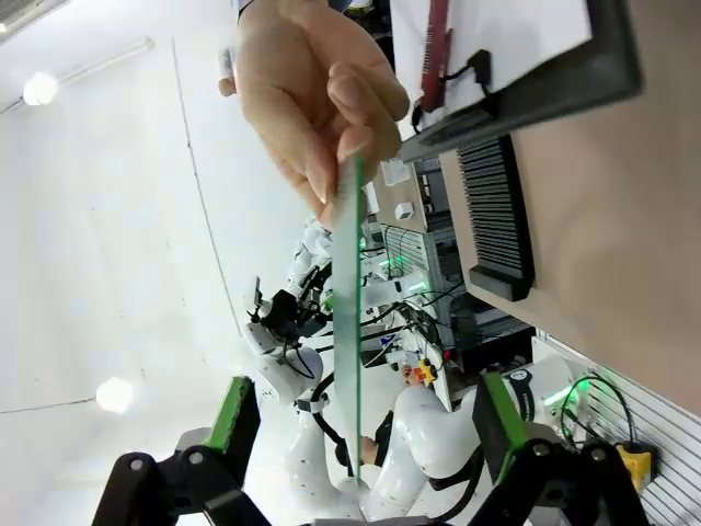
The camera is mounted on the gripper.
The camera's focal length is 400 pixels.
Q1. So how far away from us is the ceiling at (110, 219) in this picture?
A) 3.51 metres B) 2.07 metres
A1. A)

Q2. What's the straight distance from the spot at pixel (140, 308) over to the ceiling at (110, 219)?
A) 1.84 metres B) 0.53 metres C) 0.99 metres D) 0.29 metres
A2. C)

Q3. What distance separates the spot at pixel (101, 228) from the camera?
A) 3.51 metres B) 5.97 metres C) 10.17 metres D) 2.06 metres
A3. A)

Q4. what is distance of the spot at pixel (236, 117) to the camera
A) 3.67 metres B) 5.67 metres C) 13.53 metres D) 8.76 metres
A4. A)

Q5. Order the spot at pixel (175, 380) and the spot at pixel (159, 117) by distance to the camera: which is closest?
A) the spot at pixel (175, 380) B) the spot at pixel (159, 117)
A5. B)

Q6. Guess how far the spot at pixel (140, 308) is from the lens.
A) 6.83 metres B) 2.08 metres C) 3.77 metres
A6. C)

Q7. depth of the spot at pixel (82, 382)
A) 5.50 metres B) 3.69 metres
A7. B)

